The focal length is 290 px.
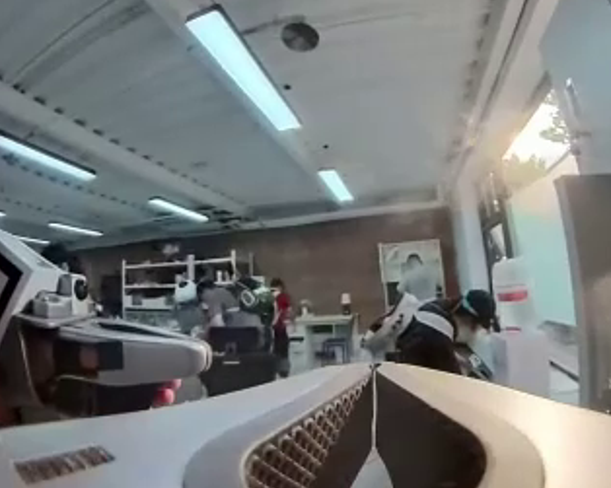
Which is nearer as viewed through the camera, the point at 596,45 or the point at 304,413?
the point at 304,413

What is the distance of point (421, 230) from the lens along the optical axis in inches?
171.46

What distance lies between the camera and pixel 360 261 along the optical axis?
182.99 inches

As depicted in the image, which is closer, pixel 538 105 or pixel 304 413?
pixel 304 413

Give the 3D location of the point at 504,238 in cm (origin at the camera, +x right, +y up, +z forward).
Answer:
(222.8, 3.2, 282.1)

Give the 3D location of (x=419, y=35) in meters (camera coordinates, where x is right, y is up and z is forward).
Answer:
(0.726, 1.462, 1.651)

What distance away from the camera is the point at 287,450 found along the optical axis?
7.2cm

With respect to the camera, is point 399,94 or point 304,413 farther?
point 399,94

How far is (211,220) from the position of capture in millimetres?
5435

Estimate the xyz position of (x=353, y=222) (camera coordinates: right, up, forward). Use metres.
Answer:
(0.766, 0.346, 4.764)

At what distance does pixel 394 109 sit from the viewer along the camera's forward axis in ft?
8.507

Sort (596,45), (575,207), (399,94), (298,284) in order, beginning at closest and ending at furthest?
(575,207) < (596,45) < (399,94) < (298,284)

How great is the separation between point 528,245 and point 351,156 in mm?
2337

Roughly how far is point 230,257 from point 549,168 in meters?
4.985

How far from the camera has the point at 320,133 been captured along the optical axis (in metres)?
3.084

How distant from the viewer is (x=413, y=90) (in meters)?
2.272

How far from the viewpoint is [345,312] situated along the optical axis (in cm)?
464.2

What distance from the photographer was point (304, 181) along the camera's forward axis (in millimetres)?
4452

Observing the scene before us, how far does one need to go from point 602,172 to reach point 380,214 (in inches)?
168.94

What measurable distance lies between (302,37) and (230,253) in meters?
4.500

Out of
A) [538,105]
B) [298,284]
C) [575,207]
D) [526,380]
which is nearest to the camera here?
[575,207]

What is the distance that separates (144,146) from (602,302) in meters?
4.058

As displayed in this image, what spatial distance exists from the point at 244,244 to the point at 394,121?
3.511 metres
